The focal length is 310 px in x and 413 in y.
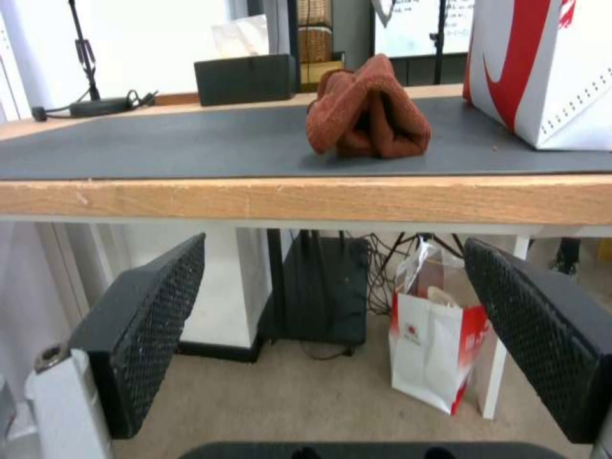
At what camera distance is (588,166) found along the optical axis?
0.212m

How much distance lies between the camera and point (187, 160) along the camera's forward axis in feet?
1.039

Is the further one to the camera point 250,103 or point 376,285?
point 376,285

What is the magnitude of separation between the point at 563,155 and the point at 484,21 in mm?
173

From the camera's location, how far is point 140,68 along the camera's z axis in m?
0.997

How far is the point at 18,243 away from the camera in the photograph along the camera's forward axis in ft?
2.985

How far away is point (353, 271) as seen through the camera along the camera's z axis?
4.563 ft

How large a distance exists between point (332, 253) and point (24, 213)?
1287 millimetres

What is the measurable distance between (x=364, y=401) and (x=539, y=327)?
0.987 meters

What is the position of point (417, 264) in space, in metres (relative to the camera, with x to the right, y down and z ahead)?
(0.378, 0.087, 1.056)

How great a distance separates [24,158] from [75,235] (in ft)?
2.712

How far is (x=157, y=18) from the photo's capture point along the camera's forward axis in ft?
3.079

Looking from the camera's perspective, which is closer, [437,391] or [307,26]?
[437,391]

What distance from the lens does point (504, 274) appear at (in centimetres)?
9.9

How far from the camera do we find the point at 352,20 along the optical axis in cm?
249.5

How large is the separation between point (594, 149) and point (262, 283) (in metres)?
1.120

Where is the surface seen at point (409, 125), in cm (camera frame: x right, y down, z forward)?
(8.2, -6.3, 24.7)

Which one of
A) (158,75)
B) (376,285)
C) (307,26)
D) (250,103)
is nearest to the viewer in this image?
(250,103)

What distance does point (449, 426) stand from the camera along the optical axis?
888mm

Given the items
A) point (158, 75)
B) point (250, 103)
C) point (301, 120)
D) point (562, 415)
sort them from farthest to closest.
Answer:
point (158, 75) → point (250, 103) → point (301, 120) → point (562, 415)

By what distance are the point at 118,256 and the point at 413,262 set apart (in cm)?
103.7

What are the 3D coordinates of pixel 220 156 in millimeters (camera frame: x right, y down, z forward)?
(-88, -57, 316)

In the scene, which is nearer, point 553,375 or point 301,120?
point 553,375
